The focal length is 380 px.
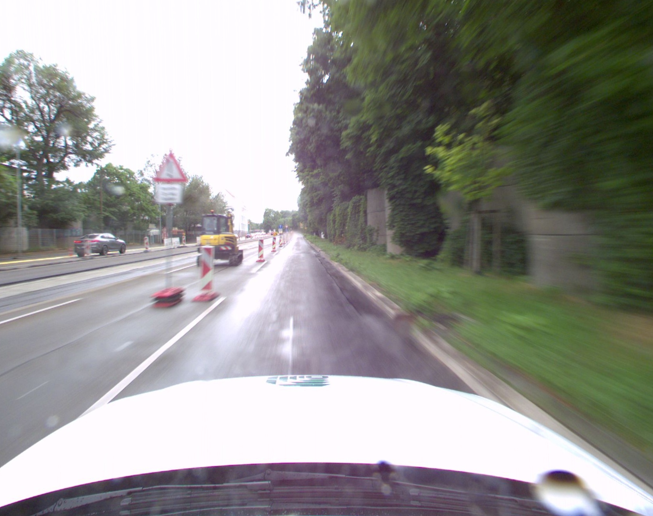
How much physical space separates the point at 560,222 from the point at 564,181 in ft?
2.60

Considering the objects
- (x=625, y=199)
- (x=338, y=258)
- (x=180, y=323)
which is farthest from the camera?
(x=338, y=258)

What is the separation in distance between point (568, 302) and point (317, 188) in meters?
45.9

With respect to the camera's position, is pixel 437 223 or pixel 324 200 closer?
pixel 437 223

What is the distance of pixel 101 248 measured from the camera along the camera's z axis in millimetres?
23606

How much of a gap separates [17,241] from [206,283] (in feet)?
126

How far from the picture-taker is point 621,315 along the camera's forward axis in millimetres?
5409

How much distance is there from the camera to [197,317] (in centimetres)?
688

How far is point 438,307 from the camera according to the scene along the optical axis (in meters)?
7.11

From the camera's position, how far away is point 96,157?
43428 mm

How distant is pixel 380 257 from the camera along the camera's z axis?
17.9 m

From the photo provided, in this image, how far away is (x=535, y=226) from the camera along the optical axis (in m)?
7.68

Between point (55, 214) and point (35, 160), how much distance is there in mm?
6222

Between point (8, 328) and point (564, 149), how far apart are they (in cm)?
935

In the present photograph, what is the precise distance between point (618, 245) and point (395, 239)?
1263 cm

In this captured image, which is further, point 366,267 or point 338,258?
point 338,258

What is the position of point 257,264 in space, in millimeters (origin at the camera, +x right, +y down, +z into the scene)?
(-3535, 274, 18877)

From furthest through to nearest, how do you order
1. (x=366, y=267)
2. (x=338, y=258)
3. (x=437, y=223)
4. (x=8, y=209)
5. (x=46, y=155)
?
(x=46, y=155)
(x=8, y=209)
(x=338, y=258)
(x=437, y=223)
(x=366, y=267)

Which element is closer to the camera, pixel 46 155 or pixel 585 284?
pixel 585 284

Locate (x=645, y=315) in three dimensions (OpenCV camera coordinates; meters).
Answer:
(3.98, 0.69, 5.27)

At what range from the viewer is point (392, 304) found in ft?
24.7

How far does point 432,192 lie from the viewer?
54.1 feet

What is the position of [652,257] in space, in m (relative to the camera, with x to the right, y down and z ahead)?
(3.91, -0.03, 5.02)
